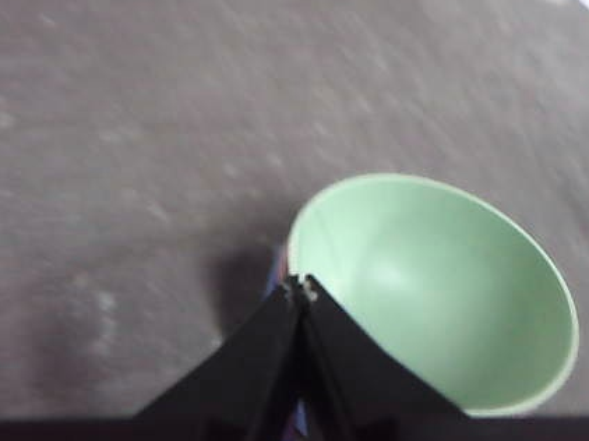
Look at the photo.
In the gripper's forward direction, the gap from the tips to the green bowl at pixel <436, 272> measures 0.233 m.
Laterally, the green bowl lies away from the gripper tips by 0.085 m to the right.
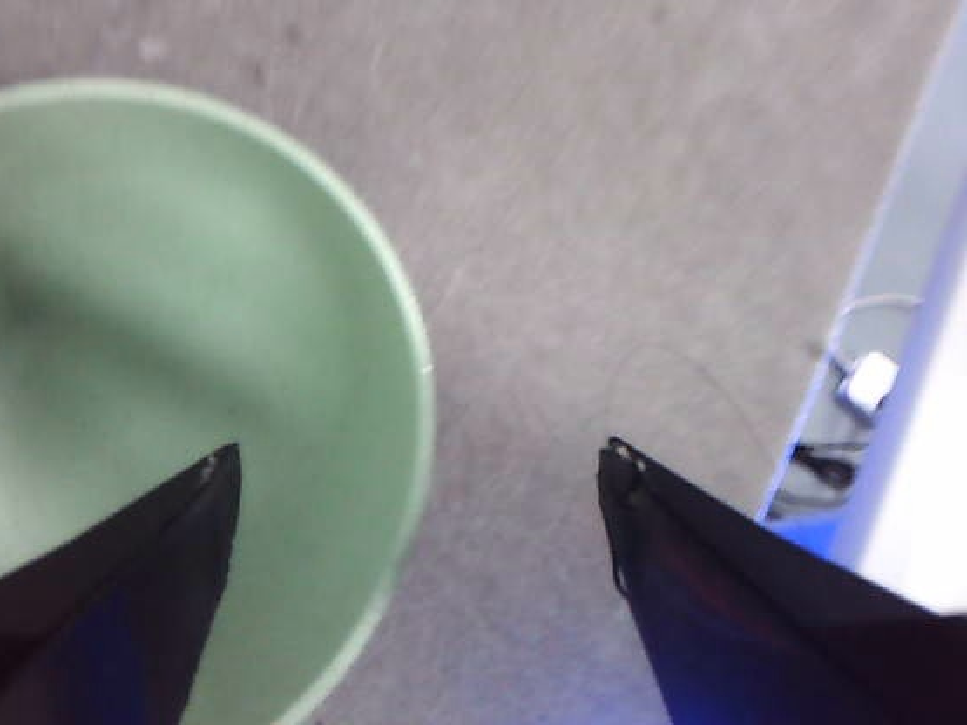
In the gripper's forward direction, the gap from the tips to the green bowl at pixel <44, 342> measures 0.110 m.
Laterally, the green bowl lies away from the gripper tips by 0.116 m to the left.
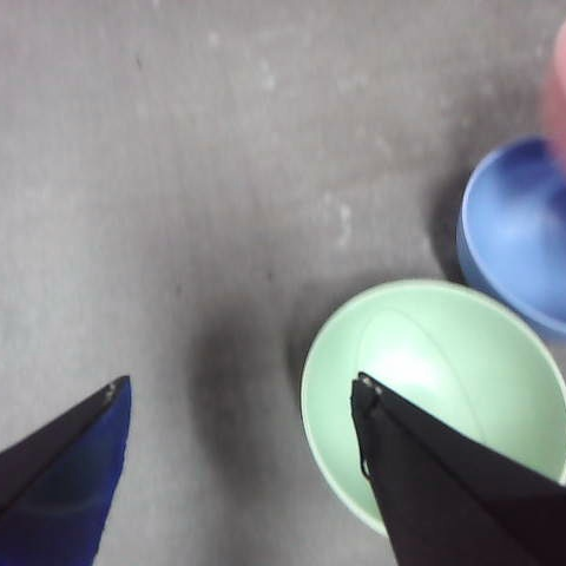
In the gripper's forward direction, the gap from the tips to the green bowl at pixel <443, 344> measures 0.208 m.
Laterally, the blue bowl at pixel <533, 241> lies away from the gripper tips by 0.224 m to the right.
